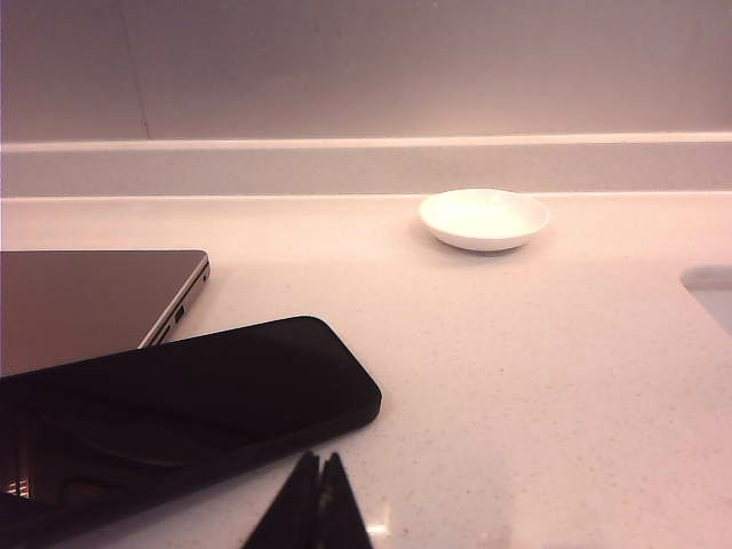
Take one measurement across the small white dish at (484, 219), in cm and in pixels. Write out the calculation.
True size ≈ 9.8 cm
Edges: (421, 221), (549, 221)
Size in pixels = 549 - 421 = 128 px
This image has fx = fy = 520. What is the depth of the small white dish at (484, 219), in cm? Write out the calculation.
Depth = focal length * true size / size in pixels = 520 * 9.8 / 128 = 39.8 cm
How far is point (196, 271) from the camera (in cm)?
34.1
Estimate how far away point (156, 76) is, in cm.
48.1
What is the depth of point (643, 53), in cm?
45.6
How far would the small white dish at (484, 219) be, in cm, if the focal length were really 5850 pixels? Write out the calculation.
Depth = focal length * true size / size in pixels = 5850 * 9.8 / 128 = 447.9 cm
